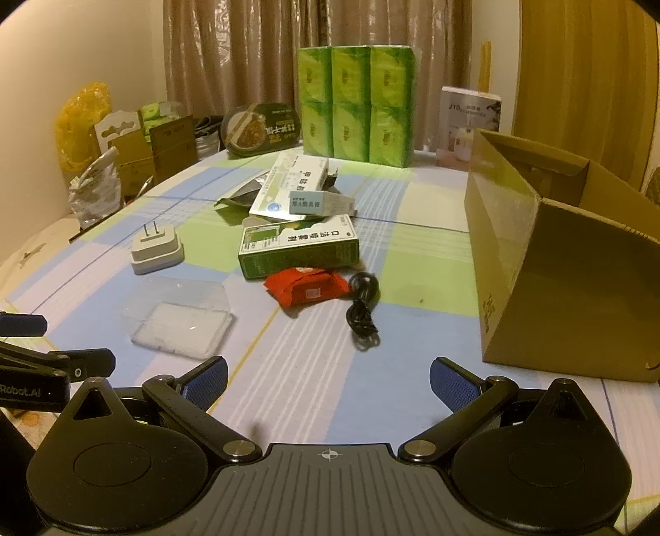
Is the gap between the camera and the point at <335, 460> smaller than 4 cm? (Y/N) N
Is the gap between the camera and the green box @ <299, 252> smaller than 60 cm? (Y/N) Y
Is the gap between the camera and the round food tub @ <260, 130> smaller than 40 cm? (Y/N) N
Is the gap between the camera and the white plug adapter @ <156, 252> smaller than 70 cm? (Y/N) Y
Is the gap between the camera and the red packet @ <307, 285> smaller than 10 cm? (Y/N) N
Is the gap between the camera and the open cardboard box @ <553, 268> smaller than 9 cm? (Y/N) N
